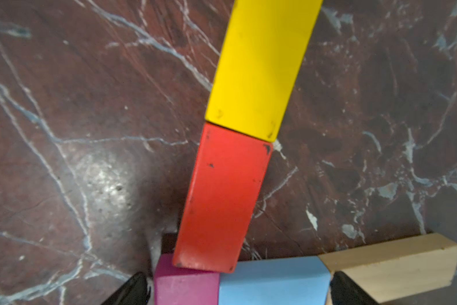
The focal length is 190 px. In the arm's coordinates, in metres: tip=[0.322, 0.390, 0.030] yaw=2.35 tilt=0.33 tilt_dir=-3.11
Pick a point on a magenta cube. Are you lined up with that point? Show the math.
Magenta cube: pixel (184, 297)
Spot straight below the gripper: (239, 280)
Gap right in the image ≈ -0.026 m
Gap up in the image ≈ -0.004 m
Image right, in the arm's axes = (cos(yaw), sin(yaw)) = (cos(2.35), sin(2.35)) = (-0.703, 0.711)
Image up, in the arm's axes = (-sin(yaw), cos(yaw)) = (-0.711, -0.703)
Move = gap right · image right + gap up · image up = -0.026 · (-0.703, 0.711) + (-0.004) · (-0.711, -0.703) = (0.021, -0.016) m
New position = tip + move = (0.322, 0.390) + (0.021, -0.016) = (0.343, 0.374) m
Distance to move = √(0.021² + (-0.016)²) = 0.026 m
Lined up (within 0.02 m)? 0.026 ≥ 0.02, so no
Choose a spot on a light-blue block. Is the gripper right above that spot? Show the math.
Light-blue block: pixel (272, 294)
Spot straight below the gripper: (239, 280)
Gap right in the image ≈ 0.018 m
Gap up in the image ≈ -0.010 m
Image right, in the arm's axes = (cos(yaw), sin(yaw)) = (cos(2.35), sin(2.35)) = (-0.703, 0.711)
Image up, in the arm's axes = (-sin(yaw), cos(yaw)) = (-0.711, -0.703)
Move = gap right · image right + gap up · image up = 0.018 · (-0.703, 0.711) + (-0.010) · (-0.711, -0.703) = (-0.006, 0.020) m
New position = tip + move = (0.322, 0.390) + (-0.006, 0.020) = (0.316, 0.410) m
Distance to move = √((-0.006)² + 0.020²) = 0.021 m
Lined up (within 0.02 m)? 0.021 ≥ 0.02, so no
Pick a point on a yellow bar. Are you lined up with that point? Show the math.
Yellow bar: pixel (259, 65)
Spot straight below the gripper: (239, 280)
Gap right in the image ≈ 0.007 m
Gap up in the image ≈ 0.089 m
Image right, in the arm's axes = (cos(yaw), sin(yaw)) = (cos(2.35), sin(2.35)) = (-0.703, 0.711)
Image up, in the arm's axes = (-sin(yaw), cos(yaw)) = (-0.711, -0.703)
Move = gap right · image right + gap up · image up = 0.007 · (-0.703, 0.711) + 0.089 · (-0.711, -0.703) = (-0.068, -0.058) m
New position = tip + move = (0.322, 0.390) + (-0.068, -0.058) = (0.254, 0.332) m
Distance to move = √((-0.068)² + (-0.058)²) = 0.089 m
Lined up (within 0.02 m)? 0.089 ≥ 0.02, so no
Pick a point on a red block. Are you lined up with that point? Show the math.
Red block: pixel (223, 198)
Spot straight below the gripper: (239, 280)
Gap right in the image ≈ -0.007 m
Gap up in the image ≈ 0.041 m
Image right, in the arm's axes = (cos(yaw), sin(yaw)) = (cos(2.35), sin(2.35)) = (-0.703, 0.711)
Image up, in the arm's axes = (-sin(yaw), cos(yaw)) = (-0.711, -0.703)
Move = gap right · image right + gap up · image up = -0.007 · (-0.703, 0.711) + 0.041 · (-0.711, -0.703) = (-0.024, -0.034) m
New position = tip + move = (0.322, 0.390) + (-0.024, -0.034) = (0.298, 0.356) m
Distance to move = √((-0.024)² + (-0.034)²) = 0.042 m
Lined up (within 0.02 m)? 0.042 ≥ 0.02, so no
